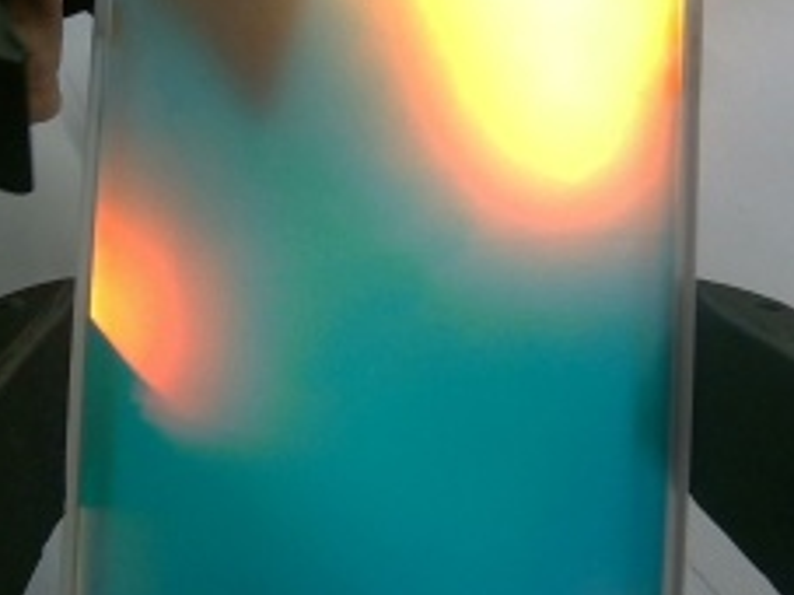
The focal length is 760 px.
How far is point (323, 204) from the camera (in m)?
0.082
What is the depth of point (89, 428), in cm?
7.9
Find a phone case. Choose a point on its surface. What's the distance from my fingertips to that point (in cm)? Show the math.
Where the fingertips would meet: pixel (363, 330), depth ≈ 11.2 cm
Phone case: pixel (379, 491), depth ≈ 8.0 cm
Forward = object depth − fingertip depth = 8.0 − 11.2 = -3.2 cm
Right of the fingertips ≈ -0.1 cm
Down from the fingertips ≈ 1.5 cm
Distance = √(forward² + right² + down²) = √((-3.2)² + (-0.1)² + 1.5²) = 3.5 cm
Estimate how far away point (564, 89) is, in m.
0.081
